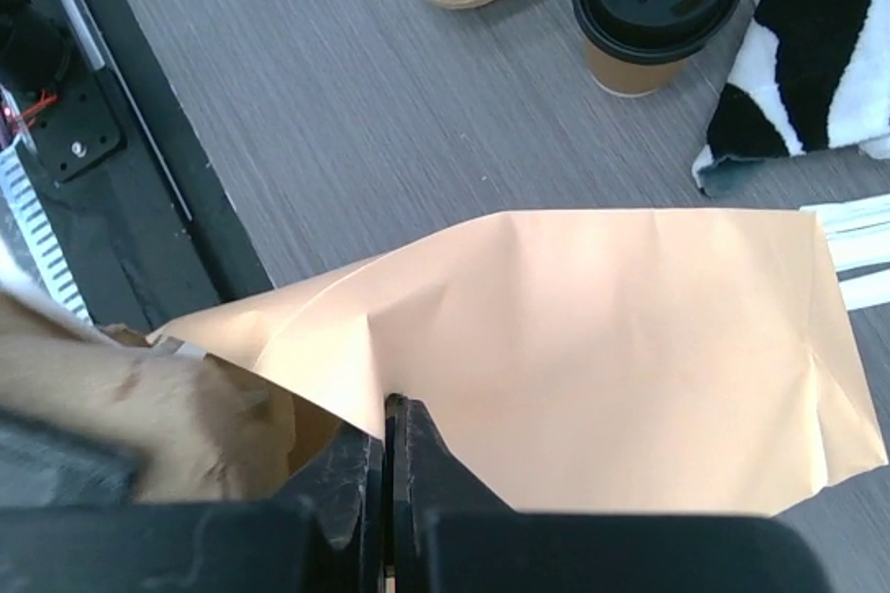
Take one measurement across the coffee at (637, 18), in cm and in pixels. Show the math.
Real size ≈ 7.8 cm
Opposite edges: (577, 18), (728, 18)
Apparent size = 728 − 577 = 151 px
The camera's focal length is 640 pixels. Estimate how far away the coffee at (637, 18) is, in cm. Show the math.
Depth = focal length × real size / apparent size = 640 × 7.8 / 151 = 33.1 cm
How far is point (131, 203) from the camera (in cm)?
50.2
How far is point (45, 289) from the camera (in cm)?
51.7
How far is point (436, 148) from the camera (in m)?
0.46
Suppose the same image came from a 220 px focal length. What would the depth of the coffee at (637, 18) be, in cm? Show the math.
Depth = focal length × real size / apparent size = 220 × 7.8 / 151 = 11.4 cm
